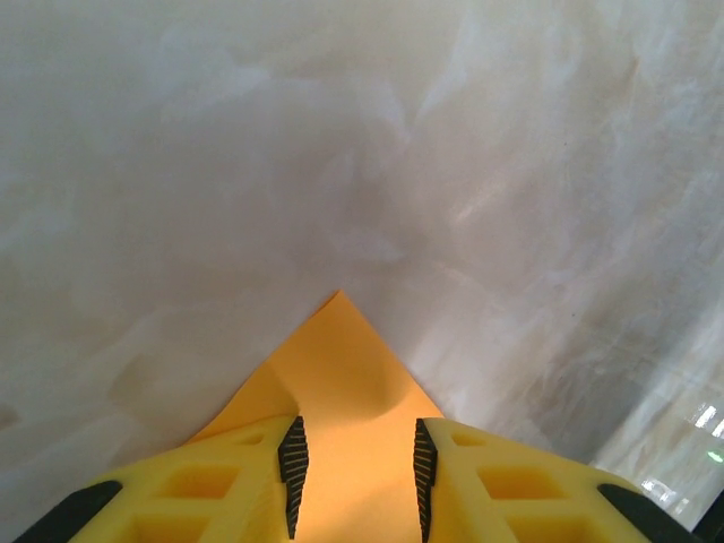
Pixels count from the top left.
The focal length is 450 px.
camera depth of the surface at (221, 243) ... 3 in.
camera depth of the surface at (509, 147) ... 4 in.
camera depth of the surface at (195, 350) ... 3 in.
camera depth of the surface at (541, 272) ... 5 in.
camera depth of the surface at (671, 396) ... 8 in.
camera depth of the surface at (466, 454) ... 3 in.
